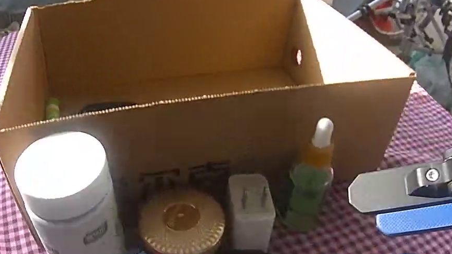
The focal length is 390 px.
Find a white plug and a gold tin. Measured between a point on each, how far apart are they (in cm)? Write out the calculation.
White plug: pixel (251, 211), depth ≈ 23.9 cm
Gold tin: pixel (182, 224), depth ≈ 22.6 cm
Offset across the image ≈ 4.1 cm
Depth offset = 23.9 − 22.6 = 1.3 cm
Total distance = √(offset across the image² + depth offset²) = √(4.1² + 1.3²) = 4.3 cm
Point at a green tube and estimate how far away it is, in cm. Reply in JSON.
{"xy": [52, 108], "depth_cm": 32.5}
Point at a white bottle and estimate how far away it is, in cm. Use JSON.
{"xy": [69, 200], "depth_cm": 15.7}
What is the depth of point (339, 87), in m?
0.247
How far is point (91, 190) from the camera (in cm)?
16.4
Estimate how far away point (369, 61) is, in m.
0.325
